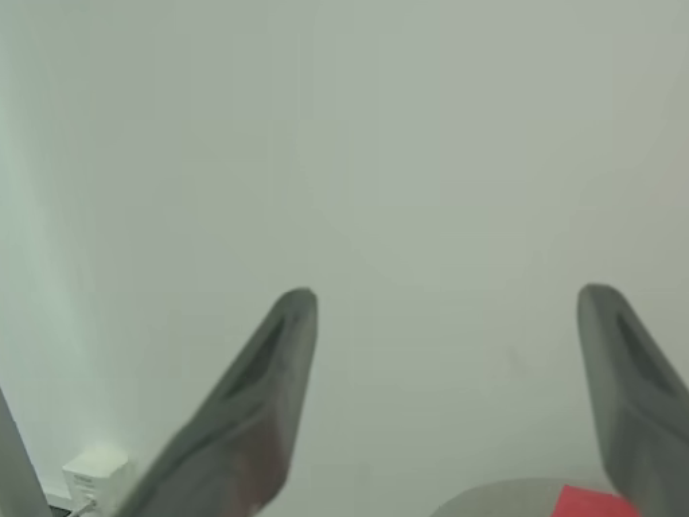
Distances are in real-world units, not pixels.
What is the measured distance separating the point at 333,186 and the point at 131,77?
0.837ft

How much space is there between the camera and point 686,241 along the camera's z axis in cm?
48.6

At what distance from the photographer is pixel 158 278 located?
0.782 m

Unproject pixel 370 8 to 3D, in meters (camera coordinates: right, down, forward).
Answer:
(0.024, -0.214, 0.569)

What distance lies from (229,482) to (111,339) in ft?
2.707

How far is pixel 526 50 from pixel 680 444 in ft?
1.618

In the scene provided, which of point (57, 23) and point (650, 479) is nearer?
point (650, 479)

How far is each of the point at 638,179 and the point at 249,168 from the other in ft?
1.231

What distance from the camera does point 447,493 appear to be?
0.668m

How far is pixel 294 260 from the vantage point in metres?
0.683

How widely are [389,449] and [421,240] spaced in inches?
9.36

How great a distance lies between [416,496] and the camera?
0.689 metres

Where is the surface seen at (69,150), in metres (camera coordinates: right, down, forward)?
(-0.310, -0.123, 0.796)

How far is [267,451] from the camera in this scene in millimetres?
85

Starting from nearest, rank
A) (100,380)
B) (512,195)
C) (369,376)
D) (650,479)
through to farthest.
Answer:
(650,479)
(512,195)
(369,376)
(100,380)

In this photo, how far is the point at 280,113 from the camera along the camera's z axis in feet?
2.109

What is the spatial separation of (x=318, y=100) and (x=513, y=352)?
29.5 centimetres

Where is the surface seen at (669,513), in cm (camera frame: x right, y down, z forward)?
(3.6, 2.8, 6.6)

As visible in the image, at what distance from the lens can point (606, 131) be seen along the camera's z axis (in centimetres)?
49.8

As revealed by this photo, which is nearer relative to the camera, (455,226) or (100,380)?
(455,226)

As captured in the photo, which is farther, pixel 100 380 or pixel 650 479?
pixel 100 380

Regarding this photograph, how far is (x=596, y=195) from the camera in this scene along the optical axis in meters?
0.514

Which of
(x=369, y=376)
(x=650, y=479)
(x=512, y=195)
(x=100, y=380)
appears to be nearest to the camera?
(x=650, y=479)
